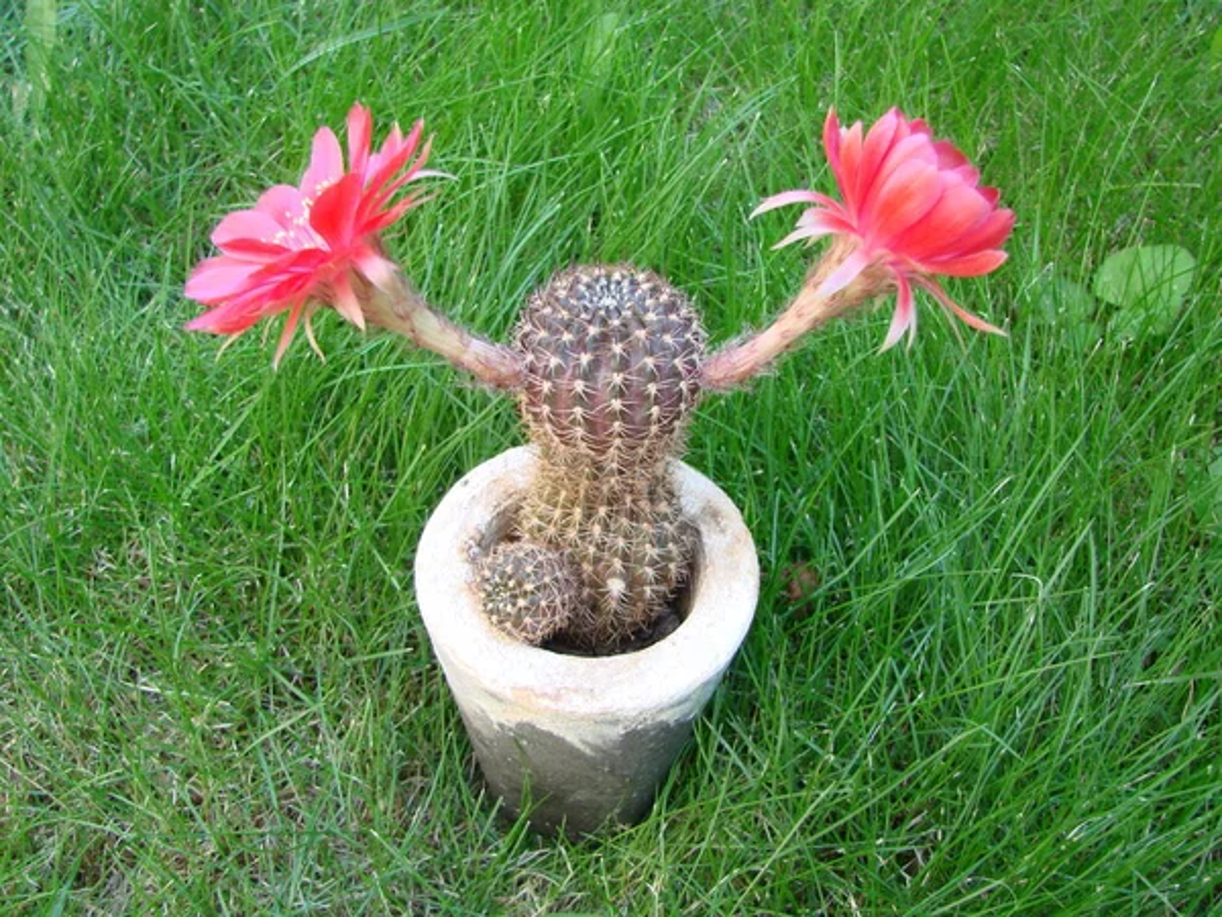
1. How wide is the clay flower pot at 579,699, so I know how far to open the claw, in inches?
Around 3.9 inches across.
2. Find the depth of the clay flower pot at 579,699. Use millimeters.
It's 565 millimeters away.
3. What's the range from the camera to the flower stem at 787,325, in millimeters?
Close to 523 millimeters.
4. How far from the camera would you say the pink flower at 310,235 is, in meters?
It's roughly 0.515 meters from the lens.
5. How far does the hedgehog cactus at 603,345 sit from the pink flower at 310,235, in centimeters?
Around 8.4 centimeters, point to point.
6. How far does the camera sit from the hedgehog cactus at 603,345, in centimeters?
Maybe 52.0 centimeters.
